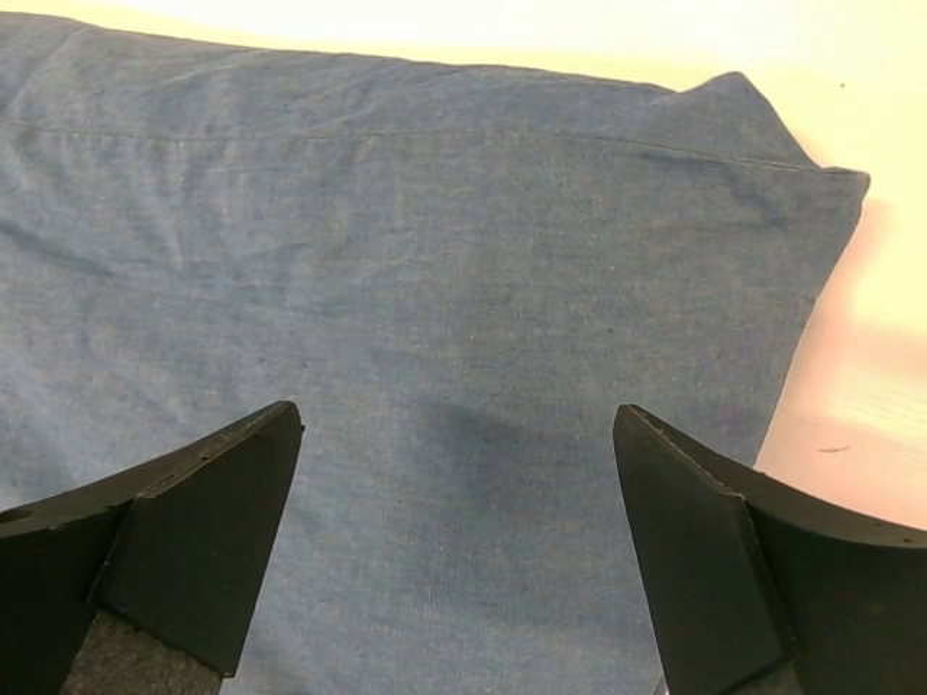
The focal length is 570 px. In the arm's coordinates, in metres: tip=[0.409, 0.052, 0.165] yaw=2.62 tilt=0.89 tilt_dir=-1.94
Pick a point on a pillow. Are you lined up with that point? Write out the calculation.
Pillow: pixel (458, 259)
Spot straight below the gripper: (488, 398)
Error right in the image: about -0.011 m
Error up in the image: about 0.049 m
Image right, in the arm's axes = (cos(yaw), sin(yaw)) = (cos(2.62), sin(2.62)) = (-0.867, 0.498)
Image up, in the arm's axes = (-sin(yaw), cos(yaw)) = (-0.498, -0.867)
Move = error right * image right + error up * image up = -0.011 * (-0.867, 0.498) + 0.049 * (-0.498, -0.867) = (-0.015, -0.048) m
New position = tip + move = (0.409, 0.052) + (-0.015, -0.048) = (0.394, 0.004) m
Length of the move = sqrt((-0.015)^2 + (-0.048)^2) = 0.050 m
Lined up (within 0.02 m)? 0.050 >= 0.02, so no
